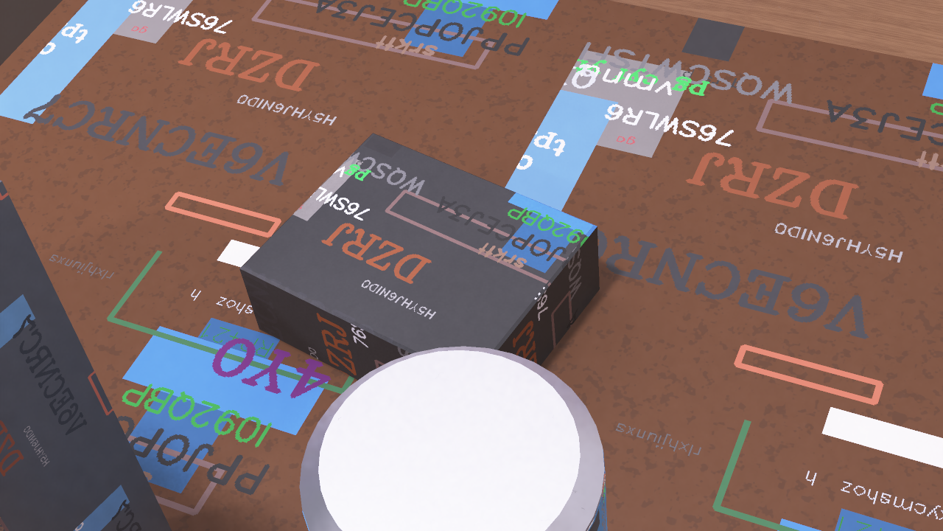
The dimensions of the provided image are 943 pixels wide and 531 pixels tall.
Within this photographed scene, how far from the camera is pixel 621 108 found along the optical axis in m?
0.489

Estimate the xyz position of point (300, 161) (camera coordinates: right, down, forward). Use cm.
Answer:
(-5.9, -3.6, 48.6)

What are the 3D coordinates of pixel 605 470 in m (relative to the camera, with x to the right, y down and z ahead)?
(0.038, 0.057, 0.392)

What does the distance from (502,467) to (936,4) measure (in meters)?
1.750

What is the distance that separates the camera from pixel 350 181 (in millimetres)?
434

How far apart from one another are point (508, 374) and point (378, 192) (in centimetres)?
18.8

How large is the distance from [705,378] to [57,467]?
20.0cm

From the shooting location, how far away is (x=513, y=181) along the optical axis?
1.542 ft

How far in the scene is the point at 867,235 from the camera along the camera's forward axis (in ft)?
1.443

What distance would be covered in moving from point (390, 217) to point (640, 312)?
82mm

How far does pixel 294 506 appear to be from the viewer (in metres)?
0.393

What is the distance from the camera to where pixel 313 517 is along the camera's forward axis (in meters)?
0.236

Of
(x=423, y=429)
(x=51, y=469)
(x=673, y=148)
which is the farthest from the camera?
(x=673, y=148)

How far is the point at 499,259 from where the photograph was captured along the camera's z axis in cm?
40.7

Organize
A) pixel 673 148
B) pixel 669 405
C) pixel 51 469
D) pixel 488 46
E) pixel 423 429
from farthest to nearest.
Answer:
pixel 488 46 > pixel 673 148 > pixel 669 405 > pixel 51 469 > pixel 423 429

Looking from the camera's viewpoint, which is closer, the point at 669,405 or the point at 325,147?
the point at 669,405

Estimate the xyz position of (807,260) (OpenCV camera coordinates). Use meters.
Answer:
(0.105, -0.001, 0.435)

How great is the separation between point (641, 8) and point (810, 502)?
21.8cm

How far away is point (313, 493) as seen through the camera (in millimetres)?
238

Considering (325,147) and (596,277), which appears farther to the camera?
(325,147)

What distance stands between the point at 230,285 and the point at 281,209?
0.116 feet

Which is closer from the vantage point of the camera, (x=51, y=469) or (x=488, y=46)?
(x=51, y=469)

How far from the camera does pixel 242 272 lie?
0.416m
